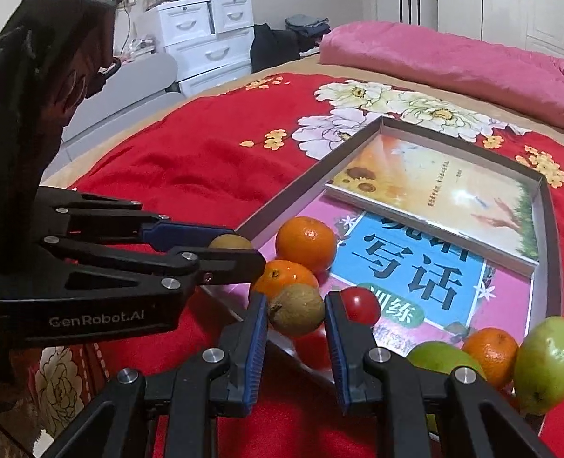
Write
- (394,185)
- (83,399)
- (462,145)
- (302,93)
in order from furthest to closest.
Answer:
(302,93)
(462,145)
(394,185)
(83,399)

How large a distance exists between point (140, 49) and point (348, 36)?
0.955 metres

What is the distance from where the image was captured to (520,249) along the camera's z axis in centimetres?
17.0

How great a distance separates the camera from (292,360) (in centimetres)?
12.9

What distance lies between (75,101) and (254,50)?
1567 millimetres

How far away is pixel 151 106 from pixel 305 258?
1197 mm

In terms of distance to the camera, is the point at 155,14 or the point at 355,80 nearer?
the point at 355,80

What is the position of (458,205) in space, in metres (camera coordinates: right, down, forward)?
(0.158, -0.021, 0.221)

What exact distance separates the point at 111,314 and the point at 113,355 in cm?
12.4

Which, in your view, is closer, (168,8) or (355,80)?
(355,80)

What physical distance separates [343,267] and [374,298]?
0.154 ft

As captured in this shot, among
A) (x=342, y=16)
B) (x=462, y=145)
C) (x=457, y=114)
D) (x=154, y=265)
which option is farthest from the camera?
(x=342, y=16)

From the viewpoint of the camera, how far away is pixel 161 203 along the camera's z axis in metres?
0.291

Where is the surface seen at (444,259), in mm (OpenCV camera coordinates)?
(122, 23, 190)

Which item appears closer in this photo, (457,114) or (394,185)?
(394,185)

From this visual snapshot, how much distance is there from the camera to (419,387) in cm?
6.1

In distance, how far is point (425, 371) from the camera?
0.231ft

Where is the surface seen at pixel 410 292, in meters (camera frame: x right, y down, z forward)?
(0.086, 0.043, 0.175)

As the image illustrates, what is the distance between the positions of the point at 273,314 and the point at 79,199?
0.420ft

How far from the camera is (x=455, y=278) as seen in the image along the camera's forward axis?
177 millimetres

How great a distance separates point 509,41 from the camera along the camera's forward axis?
135.1cm

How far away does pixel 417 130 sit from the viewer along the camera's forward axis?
305 mm

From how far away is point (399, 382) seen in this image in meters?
0.064
